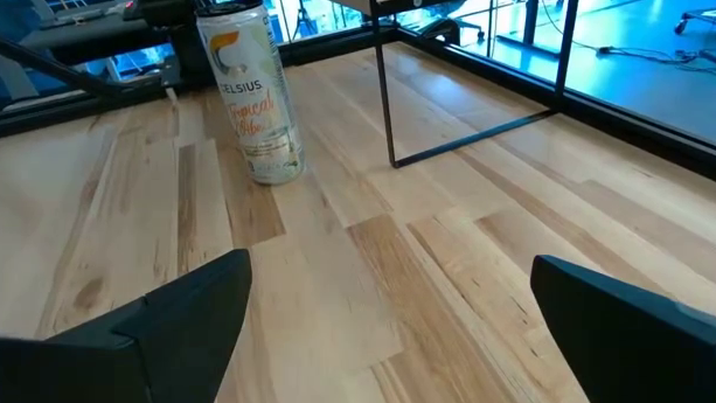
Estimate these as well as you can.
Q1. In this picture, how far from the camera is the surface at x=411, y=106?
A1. ~19 inches

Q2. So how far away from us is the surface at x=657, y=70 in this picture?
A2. ~96 inches

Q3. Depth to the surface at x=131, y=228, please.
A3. ~14 inches

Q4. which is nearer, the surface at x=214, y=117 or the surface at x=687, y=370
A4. the surface at x=687, y=370

